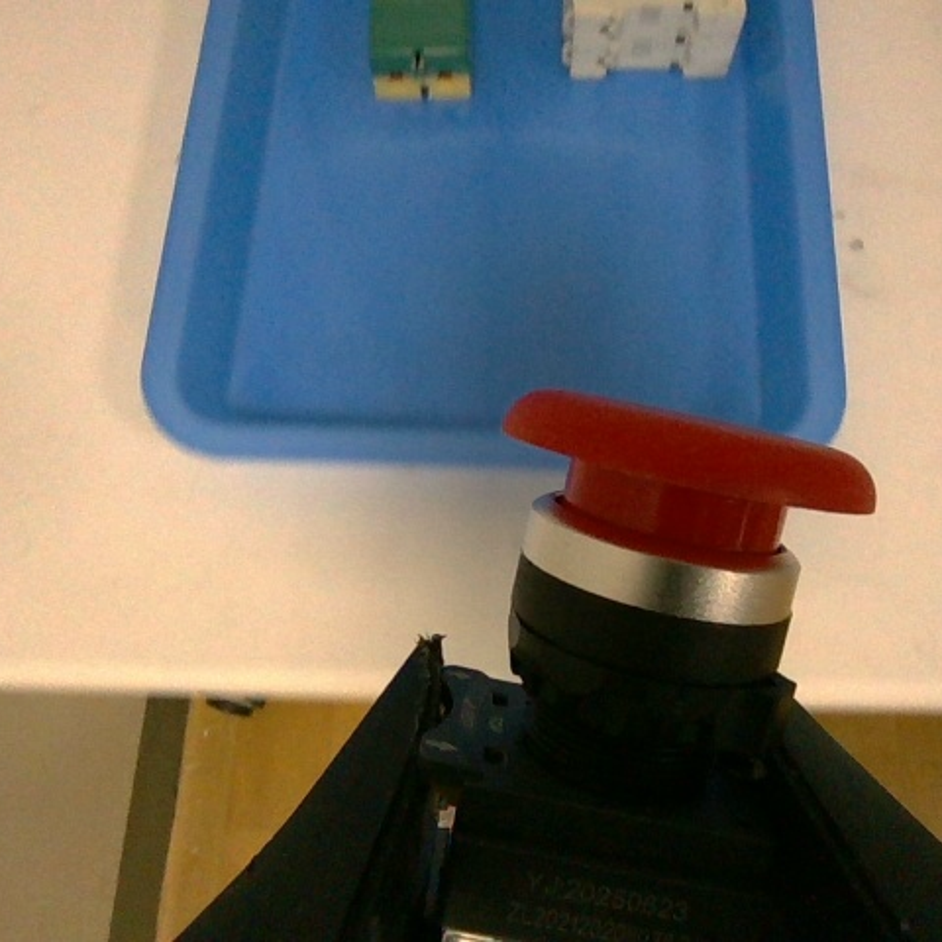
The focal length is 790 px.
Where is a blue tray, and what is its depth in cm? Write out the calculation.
Position in the image: (503, 295)
Edge pixels: (167, 234), (831, 234)
Size in the image = 831 - 167 = 664 px
Physical size ≈ 26.0 cm
Depth = focal length * physical size / size in the image = 790 * 26.0 / 664 = 30.9 cm
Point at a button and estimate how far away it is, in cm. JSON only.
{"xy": [681, 530], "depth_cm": 7.6}
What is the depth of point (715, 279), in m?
0.331
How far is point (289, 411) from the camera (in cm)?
32.0
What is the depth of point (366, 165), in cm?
35.0
